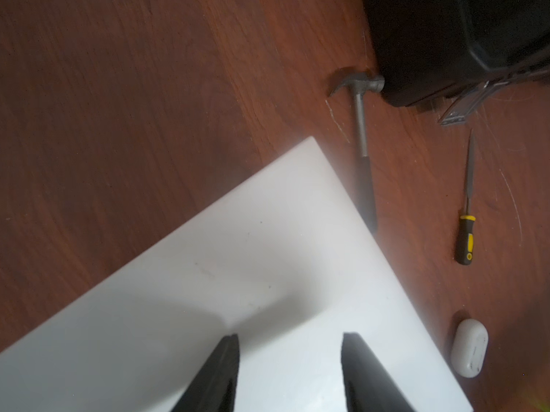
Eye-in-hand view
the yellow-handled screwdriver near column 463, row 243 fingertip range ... 12.4 in
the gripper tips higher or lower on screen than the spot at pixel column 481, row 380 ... higher
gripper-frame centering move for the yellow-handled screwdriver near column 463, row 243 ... 8.8 in to the right, then 4.1 in down
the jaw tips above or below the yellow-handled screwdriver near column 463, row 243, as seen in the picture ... below
